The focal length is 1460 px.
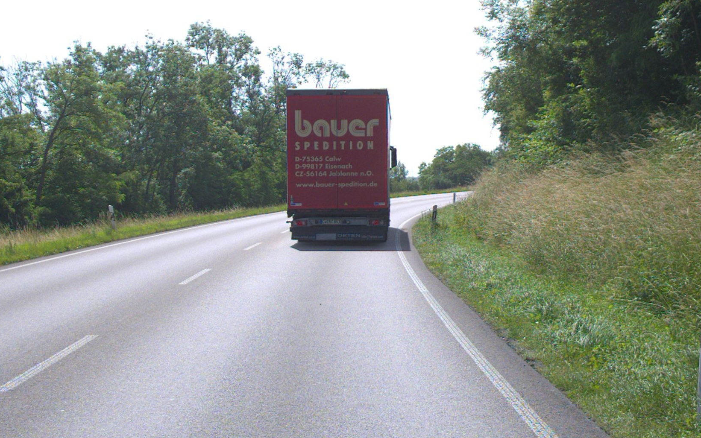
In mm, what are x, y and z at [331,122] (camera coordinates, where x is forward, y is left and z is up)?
(35874, 476, 2356)

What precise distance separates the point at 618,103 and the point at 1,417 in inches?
1154

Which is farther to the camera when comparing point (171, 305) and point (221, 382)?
point (171, 305)

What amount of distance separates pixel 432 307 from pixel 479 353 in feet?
16.1

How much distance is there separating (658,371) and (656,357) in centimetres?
61

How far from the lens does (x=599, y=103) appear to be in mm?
38997

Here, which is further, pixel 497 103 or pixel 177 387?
pixel 497 103

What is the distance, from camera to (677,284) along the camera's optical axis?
17.1 m

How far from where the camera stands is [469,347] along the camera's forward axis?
46.3ft

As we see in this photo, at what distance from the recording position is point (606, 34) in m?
32.5

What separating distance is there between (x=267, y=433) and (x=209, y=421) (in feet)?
1.50

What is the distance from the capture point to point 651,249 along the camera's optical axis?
18.2 m

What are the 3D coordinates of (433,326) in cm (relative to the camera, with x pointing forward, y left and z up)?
(1604, -91, -117)

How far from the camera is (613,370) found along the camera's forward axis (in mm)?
12247

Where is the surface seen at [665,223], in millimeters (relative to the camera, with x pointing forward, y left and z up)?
(17488, -3754, -56)

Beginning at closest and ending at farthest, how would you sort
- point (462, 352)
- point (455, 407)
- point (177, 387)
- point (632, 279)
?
point (455, 407)
point (177, 387)
point (462, 352)
point (632, 279)

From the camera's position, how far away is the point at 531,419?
9.77 m

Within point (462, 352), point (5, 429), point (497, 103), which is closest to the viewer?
point (5, 429)

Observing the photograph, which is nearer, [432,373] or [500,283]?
[432,373]

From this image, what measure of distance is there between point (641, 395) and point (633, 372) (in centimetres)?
164

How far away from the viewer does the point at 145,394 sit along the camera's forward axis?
424 inches

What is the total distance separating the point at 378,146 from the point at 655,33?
7.93 m

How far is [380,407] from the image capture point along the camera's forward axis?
10.1 m
